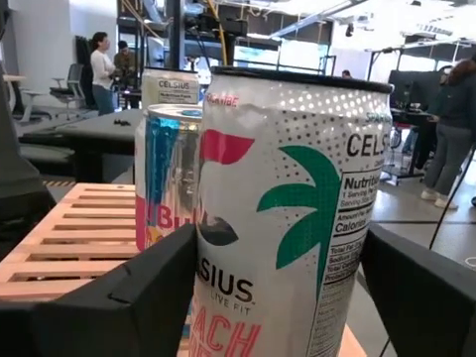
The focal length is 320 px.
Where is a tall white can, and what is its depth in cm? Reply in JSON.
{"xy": [297, 127], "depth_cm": 7.4}
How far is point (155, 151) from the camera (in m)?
0.166
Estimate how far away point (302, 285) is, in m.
0.085
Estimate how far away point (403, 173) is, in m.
4.096
